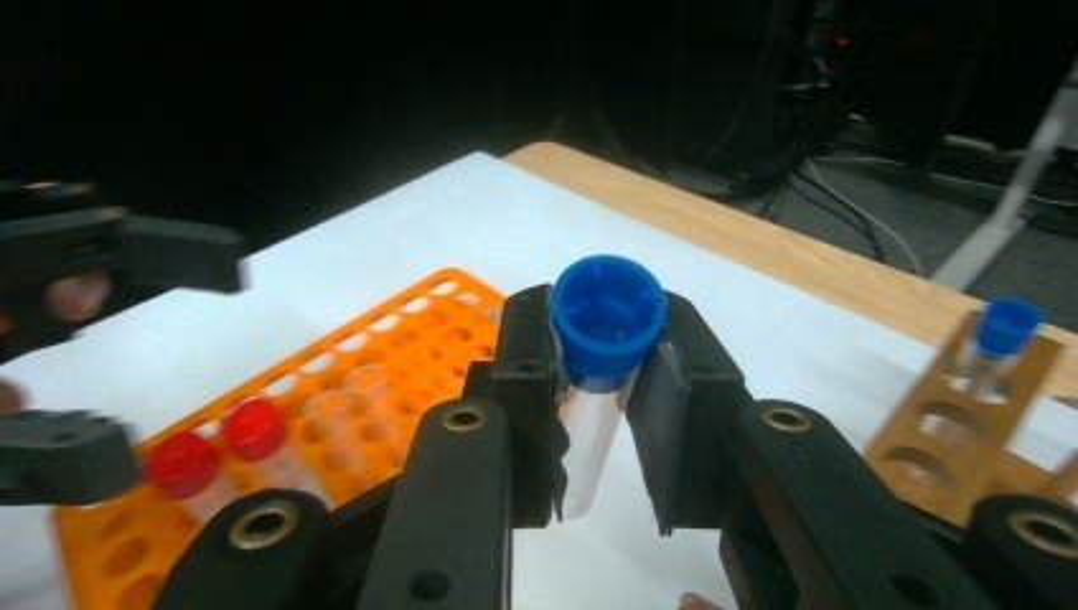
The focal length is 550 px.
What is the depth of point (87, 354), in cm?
40.7
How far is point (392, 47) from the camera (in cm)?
117.1
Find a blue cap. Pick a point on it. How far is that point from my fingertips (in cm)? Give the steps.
Where the fingertips would meet: pixel (581, 336), depth ~ 11.2 cm
Blue cap: pixel (1013, 318), depth ~ 19.2 cm
Forward = object depth - fingertip depth = 19.2 - 11.2 = 8.0 cm
Right of the fingertips ~ 15.8 cm
Down from the fingertips ~ -0.1 cm
Straight-line distance = sqrt(forward**2 + right**2 + down**2) = sqrt(8.0**2 + 15.8**2 + (-0.1)**2) = 17.7 cm
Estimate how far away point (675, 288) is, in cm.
41.2
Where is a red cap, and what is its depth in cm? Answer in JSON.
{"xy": [255, 430], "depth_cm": 18.5}
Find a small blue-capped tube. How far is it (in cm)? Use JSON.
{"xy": [990, 354], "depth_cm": 19.9}
